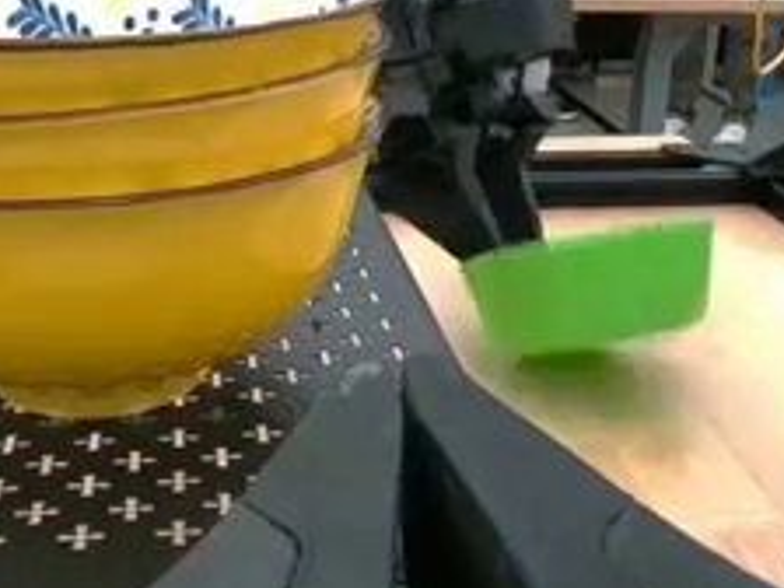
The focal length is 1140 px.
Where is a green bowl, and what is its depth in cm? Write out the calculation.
Pixel: (586, 292)
Opposite edges: (476, 311), (708, 272)
Size in pixels = √((708 - 476)² + (311 - 272)²) = 235 px
True size ≈ 10.6 cm
Depth = focal length · true size / size in pixels = 1140 · 10.6 / 235 = 51.4 cm
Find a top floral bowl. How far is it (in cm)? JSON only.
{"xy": [47, 8], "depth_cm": 27.6}
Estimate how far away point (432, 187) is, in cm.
54.8
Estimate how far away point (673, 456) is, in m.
0.490
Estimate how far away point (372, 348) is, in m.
0.264
